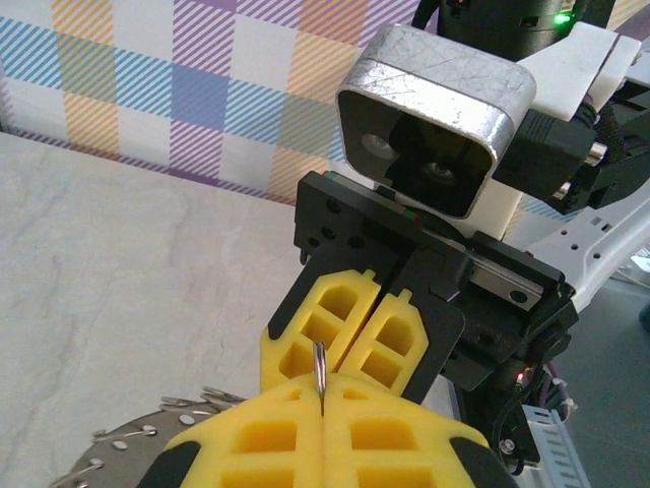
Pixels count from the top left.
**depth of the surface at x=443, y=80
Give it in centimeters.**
Roughly 8.7 cm.

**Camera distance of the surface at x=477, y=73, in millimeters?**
About 87 mm from the camera.

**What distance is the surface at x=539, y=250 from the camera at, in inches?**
Close to 14.3 in.

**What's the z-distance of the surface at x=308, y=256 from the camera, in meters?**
Roughly 0.191 m from the viewpoint.

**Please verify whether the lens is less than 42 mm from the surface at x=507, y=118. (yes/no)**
no

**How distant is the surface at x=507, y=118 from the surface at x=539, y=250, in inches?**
Roughly 12.8 in.

